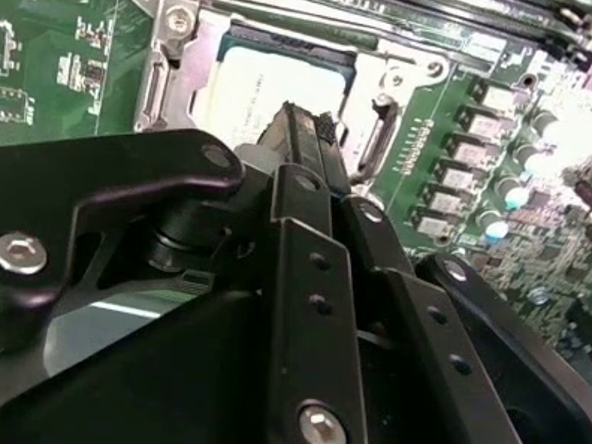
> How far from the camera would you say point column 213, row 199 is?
10.7 centimetres
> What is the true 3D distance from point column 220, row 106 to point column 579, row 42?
10.9 centimetres
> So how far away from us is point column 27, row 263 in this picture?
6.9 centimetres
